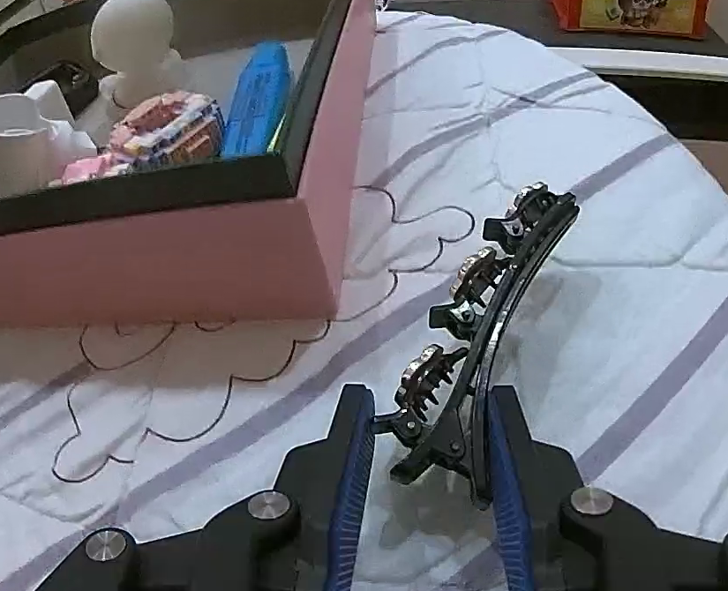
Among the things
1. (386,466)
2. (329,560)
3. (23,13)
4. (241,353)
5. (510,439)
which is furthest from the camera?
(23,13)

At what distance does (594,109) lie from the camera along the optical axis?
8.64 inches

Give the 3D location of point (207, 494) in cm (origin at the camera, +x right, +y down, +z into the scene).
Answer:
(-4.2, 5.2, 13.4)

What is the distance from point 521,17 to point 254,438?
1133 mm

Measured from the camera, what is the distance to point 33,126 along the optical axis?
21.4 centimetres

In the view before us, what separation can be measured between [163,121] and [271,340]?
0.396 ft

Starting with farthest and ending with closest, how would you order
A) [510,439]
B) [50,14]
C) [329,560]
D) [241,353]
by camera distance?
[50,14]
[241,353]
[510,439]
[329,560]

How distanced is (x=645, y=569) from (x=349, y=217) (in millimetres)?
153

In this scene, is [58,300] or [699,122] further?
[699,122]

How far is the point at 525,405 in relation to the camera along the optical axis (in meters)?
0.135

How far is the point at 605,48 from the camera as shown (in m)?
0.891

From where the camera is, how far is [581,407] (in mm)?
132

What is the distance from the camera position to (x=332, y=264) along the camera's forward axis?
0.163 meters

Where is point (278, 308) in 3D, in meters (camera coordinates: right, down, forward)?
(-0.026, 0.004, 0.167)

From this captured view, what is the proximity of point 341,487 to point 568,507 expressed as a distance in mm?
36

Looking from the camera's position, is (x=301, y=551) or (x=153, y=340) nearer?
(x=301, y=551)

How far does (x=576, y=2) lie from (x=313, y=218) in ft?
3.381

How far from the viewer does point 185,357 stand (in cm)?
16.5

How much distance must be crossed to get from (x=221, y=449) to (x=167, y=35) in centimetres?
20.8

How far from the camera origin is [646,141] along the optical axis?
20.1cm

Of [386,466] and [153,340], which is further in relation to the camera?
[153,340]

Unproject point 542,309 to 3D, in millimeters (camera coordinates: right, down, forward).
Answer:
(52, 4, 154)

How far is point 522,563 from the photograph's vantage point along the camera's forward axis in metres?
0.071
